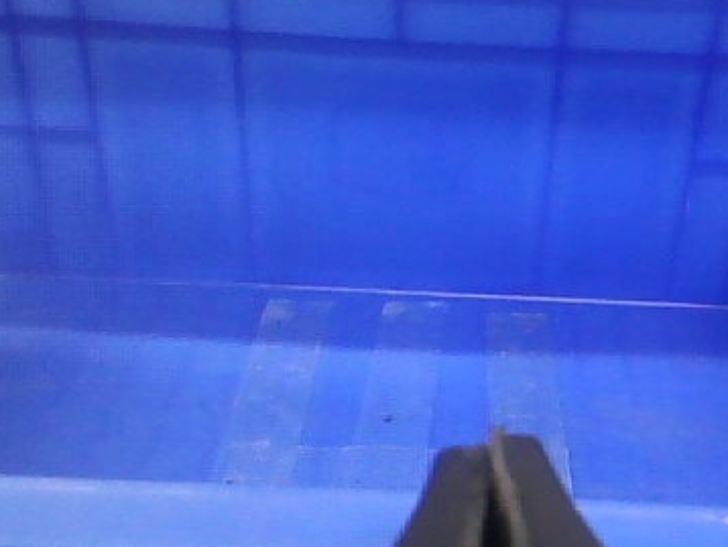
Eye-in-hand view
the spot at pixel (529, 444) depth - 4.4 in.
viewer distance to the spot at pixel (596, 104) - 16.8 in.
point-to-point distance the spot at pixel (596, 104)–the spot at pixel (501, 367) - 4.8 in.
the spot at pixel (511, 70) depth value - 16.6 in.
